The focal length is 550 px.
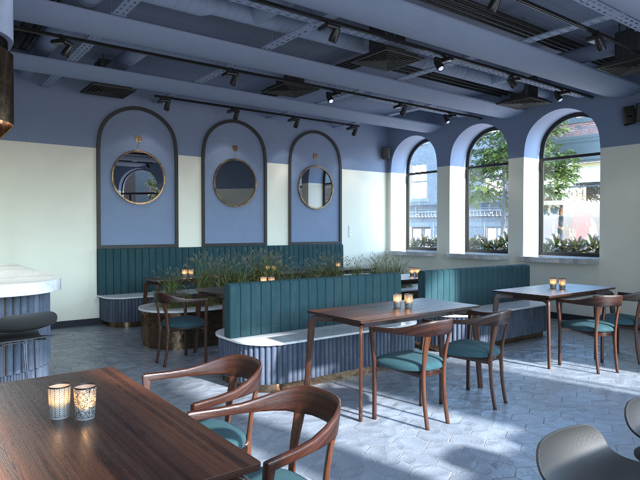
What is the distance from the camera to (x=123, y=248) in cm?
864

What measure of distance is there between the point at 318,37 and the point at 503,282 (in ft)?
13.2

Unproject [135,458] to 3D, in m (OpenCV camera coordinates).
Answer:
(-0.55, 0.66, 1.67)

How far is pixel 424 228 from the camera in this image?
39.0 feet

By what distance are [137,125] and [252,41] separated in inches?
104

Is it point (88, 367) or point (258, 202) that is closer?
point (88, 367)

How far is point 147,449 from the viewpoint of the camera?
5.69ft

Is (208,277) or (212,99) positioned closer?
(208,277)

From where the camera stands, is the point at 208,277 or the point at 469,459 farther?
the point at 208,277

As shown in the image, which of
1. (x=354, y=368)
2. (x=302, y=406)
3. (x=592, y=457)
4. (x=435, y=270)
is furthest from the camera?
(x=435, y=270)

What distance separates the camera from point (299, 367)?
5002 millimetres

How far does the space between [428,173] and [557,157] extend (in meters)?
2.90

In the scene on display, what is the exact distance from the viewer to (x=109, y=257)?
27.7 feet

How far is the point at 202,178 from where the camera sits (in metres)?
9.42

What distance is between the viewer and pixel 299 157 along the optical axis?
10655 mm

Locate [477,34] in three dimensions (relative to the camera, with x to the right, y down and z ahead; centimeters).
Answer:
(160, -209, 563)

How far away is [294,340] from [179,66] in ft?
17.2

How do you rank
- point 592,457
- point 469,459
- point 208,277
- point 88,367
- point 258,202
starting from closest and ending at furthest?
1. point 592,457
2. point 469,459
3. point 88,367
4. point 208,277
5. point 258,202

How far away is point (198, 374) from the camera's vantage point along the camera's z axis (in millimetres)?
2896

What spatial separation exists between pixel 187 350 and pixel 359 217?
600 cm

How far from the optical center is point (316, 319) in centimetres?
471

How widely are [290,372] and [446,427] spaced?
1503 mm

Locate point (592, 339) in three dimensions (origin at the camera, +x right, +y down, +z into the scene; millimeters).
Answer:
(3601, 1308, 7316)
